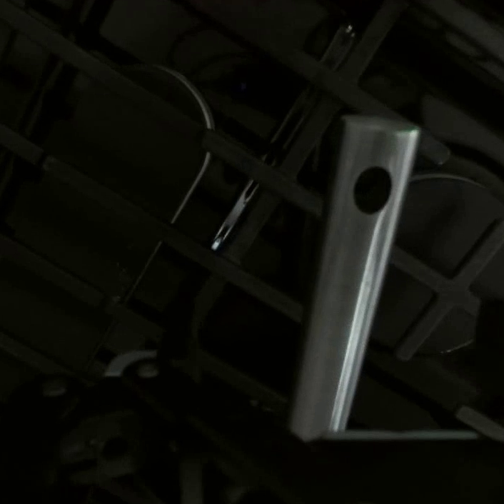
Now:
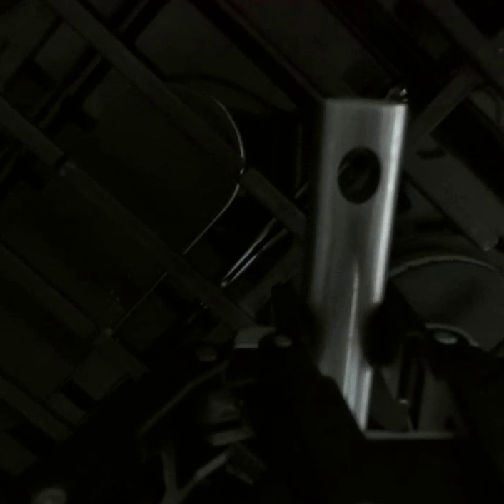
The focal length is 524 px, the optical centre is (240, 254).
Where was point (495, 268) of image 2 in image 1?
[468, 180]
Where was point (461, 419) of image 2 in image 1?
on the gripper
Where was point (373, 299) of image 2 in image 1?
moved
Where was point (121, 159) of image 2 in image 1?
[100, 144]
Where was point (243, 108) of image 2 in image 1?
[204, 74]
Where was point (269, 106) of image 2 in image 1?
[228, 67]
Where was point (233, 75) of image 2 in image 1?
[189, 44]
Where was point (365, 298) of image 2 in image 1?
moved
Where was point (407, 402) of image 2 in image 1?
on the gripper
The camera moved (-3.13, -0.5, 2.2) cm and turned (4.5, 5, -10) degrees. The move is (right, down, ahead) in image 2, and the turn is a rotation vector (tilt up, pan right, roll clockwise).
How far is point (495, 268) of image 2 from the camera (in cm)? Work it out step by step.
Match in image 1: (468, 180)
Lens distortion: small
Without the rotation = (468, 180) rotated by (-4.5, -5, 10) degrees = (420, 258)
Disparity in x = 420 - 495 = -75 px
Pixels from centre = 420 - 240 = 180 px
Depth = (focal length * move right - pixels from centre * move ahead) / disparity = (524 * (-3.13) - 180 * 2.2) / (-75) = (-1640.12 - 396) / (-75) = -2036.12 / (-75) = 27.1 cm
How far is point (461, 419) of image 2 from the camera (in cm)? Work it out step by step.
Match in image 1: it moves with the camera, so can't triangulate
Depth by eye: about 9.4 cm
